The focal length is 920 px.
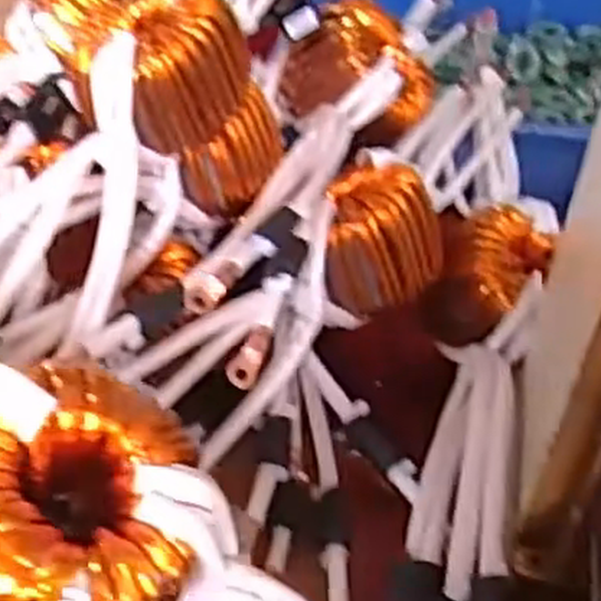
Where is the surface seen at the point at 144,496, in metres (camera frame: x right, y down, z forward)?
(-0.042, 0.053, 0.246)

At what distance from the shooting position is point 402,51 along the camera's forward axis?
55.4cm

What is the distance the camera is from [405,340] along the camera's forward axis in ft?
1.675

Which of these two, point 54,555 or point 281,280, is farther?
point 281,280

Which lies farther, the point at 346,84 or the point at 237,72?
the point at 346,84

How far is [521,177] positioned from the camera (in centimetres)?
56.3

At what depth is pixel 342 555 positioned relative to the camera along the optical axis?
0.425 meters

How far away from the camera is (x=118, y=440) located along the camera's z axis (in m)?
0.260

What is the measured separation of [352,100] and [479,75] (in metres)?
0.119

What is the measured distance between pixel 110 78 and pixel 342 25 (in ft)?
0.547

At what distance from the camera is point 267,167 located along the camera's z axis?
19.68 inches

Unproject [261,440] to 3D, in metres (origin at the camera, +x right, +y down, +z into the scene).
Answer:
(-0.020, 0.068, 0.453)

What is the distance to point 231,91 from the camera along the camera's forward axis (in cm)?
44.0

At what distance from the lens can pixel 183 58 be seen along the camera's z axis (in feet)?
1.361

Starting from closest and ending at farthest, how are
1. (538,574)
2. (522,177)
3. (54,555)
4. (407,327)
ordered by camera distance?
1. (54,555)
2. (538,574)
3. (407,327)
4. (522,177)

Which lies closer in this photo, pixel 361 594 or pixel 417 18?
pixel 361 594

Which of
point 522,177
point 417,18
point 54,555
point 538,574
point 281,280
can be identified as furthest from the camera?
point 417,18

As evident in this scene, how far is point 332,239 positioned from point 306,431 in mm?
102

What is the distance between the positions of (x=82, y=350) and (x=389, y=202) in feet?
0.558

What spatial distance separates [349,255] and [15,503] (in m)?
0.252

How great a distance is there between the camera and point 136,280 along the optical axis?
1.492 feet

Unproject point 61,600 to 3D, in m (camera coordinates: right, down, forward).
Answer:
(-0.060, 0.075, 0.225)

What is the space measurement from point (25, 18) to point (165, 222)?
0.502ft
